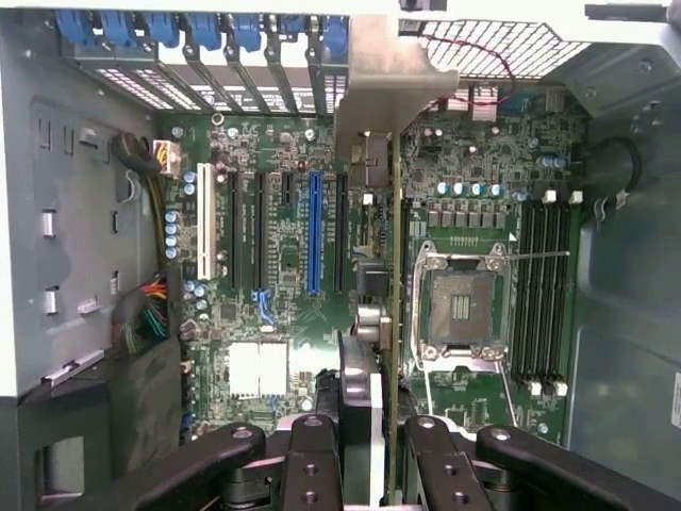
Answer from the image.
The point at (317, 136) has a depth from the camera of three hundred eighteen millimetres.
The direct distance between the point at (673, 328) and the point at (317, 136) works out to two hundred fifty-six millimetres.
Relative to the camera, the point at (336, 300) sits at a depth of three hundred twenty-eight millimetres.
